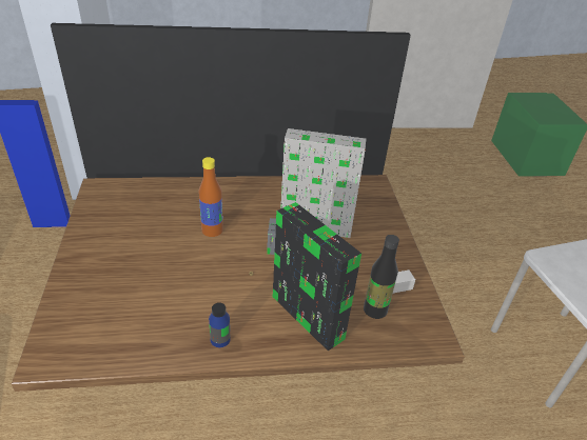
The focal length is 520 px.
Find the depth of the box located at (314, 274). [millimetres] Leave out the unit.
1083
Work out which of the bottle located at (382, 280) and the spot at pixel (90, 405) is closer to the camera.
bottle located at (382, 280)
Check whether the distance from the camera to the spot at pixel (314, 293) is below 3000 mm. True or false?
True
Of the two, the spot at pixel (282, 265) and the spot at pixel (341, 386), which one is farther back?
spot at pixel (341, 386)
